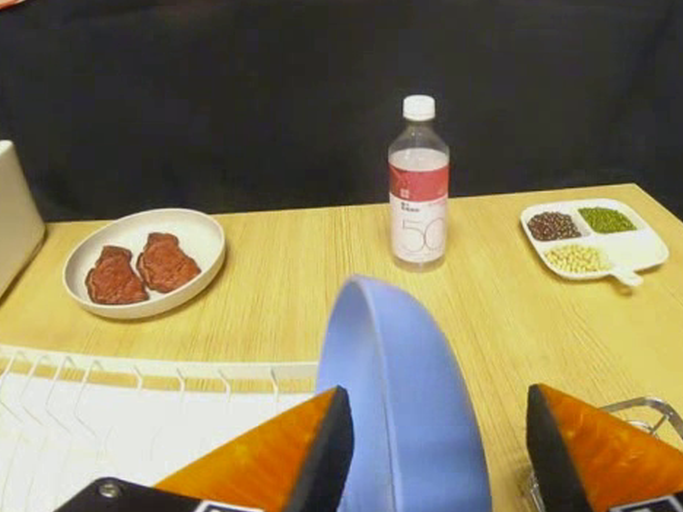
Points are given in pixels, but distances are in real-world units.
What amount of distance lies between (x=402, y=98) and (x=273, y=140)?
0.640 ft

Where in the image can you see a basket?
(647, 414)

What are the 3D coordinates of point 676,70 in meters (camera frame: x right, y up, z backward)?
(0.505, 0.318, -0.545)

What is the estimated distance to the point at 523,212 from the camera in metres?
0.549

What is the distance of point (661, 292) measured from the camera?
1.319 feet

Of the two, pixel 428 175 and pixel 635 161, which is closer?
pixel 428 175

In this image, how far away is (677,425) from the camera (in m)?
0.194

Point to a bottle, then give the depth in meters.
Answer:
(418, 185), 0.437 meters

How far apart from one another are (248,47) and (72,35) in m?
0.292

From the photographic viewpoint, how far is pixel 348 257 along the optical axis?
21.17 inches

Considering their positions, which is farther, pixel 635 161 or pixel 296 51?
pixel 635 161

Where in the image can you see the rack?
(72, 431)

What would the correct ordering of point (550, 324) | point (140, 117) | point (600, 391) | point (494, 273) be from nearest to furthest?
point (600, 391) < point (550, 324) < point (494, 273) < point (140, 117)

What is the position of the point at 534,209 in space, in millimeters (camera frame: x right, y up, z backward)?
(239, 64, -556)

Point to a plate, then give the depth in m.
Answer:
[406,473], 0.109 m

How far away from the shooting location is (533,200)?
2.040ft

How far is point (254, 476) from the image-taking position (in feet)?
0.336

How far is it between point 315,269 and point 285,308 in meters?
0.079

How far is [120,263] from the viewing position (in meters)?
0.513

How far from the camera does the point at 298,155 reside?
0.675 meters

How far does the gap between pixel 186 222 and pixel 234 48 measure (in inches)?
10.69
